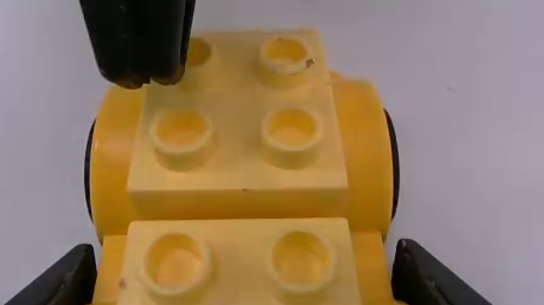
(1) Where is the block at <225, 299> left-right relative to the gripper fingers, and how far?
Solution: 3 mm to the left
